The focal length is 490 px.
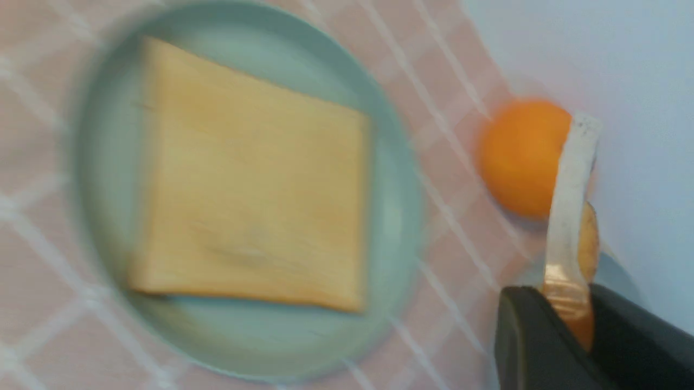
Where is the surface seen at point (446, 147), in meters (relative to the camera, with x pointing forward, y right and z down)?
(0.345, 0.062, -0.040)

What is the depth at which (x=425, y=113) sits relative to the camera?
0.340 meters

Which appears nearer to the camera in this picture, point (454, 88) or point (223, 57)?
point (223, 57)

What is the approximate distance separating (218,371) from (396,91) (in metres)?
0.204

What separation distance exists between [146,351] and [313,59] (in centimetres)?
18.1

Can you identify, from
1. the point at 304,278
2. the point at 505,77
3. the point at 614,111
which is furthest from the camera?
the point at 505,77

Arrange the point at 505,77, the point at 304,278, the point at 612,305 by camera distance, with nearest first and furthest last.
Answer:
the point at 612,305 → the point at 304,278 → the point at 505,77

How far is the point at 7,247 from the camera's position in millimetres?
212

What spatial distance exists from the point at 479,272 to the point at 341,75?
6.50 inches

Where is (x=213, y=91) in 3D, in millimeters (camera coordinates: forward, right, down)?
(245, -72, -56)

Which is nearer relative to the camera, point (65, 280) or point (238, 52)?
point (65, 280)

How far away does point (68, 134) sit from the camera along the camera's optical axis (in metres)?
0.227

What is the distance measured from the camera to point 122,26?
0.247 metres

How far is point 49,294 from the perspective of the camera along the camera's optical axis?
0.715 feet

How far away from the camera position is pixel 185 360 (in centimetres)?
24.2

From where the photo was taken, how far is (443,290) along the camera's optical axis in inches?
12.90

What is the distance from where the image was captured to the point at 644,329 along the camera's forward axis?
3.48 inches

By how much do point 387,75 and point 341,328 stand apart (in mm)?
166

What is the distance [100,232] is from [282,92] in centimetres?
11.3

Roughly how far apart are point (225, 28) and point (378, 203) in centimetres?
13.2

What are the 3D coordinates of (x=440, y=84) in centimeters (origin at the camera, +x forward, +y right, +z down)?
(35.0, 5.9, -8.5)

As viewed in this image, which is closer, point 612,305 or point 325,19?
point 612,305

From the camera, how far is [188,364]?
24.2 cm
